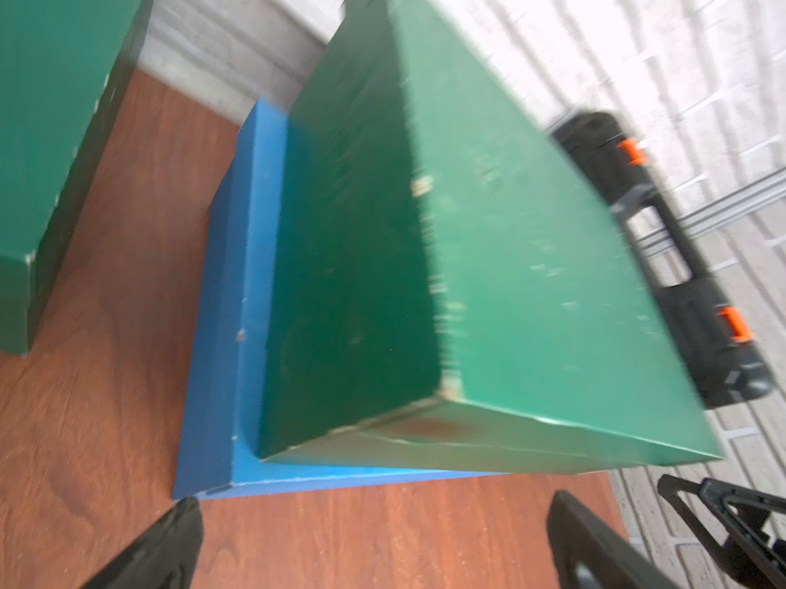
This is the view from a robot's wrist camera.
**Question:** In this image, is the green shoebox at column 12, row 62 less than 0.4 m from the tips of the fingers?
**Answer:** yes

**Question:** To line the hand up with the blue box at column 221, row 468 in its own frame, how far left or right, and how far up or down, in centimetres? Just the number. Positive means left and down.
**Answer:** (7.6, 5.5)

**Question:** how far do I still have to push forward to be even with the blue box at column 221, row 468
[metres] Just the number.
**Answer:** 0.054

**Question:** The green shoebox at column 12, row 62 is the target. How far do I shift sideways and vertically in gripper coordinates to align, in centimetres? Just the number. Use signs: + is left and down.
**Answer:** (17.0, -10.8)

